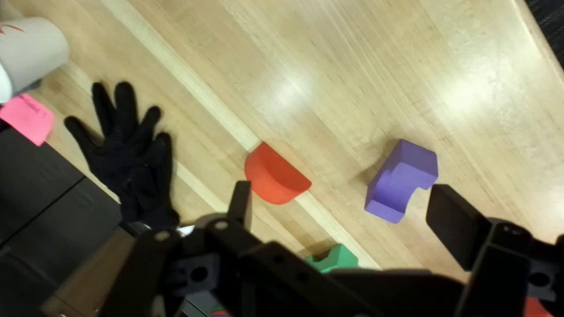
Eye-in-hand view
> Estimate, in the real 3D scene, the distance from the spot at pixel (139, 143) to the paper cup at (33, 53).
~0.144 metres
> Estimate the real-world distance between the black glove at (132, 163) and the spot at pixel (64, 75).
~0.146 metres
> What's the distance to the spot at pixel (375, 298) from the camera position?
~0.084 metres
> Find the curved notch and give the pixel.
(401, 180)
> Looking at this photo, what's the depth of the red half-round block at (275, 173)?
~0.361 metres
> From this vantage point, how far off is the spot at pixel (192, 28)?
~0.324 metres
